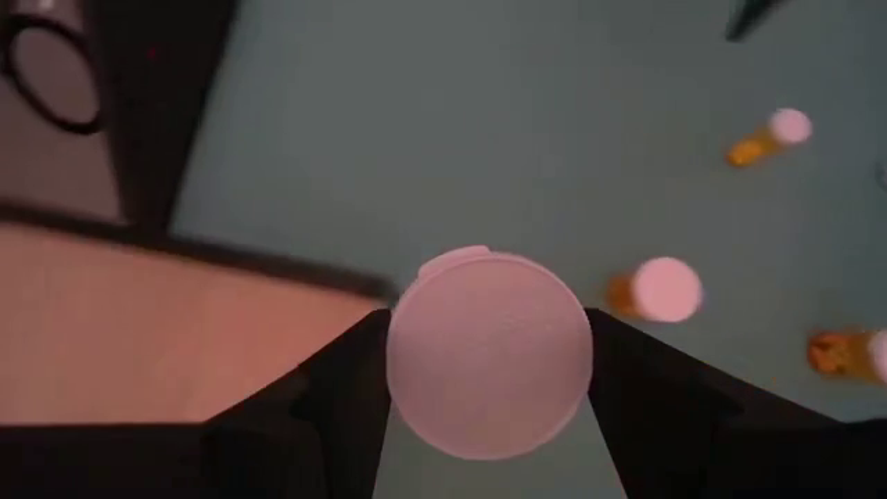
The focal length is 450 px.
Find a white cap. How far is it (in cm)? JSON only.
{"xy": [790, 122], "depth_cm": 33.5}
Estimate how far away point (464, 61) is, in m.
0.40
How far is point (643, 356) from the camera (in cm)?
7.8
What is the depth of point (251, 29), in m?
0.39
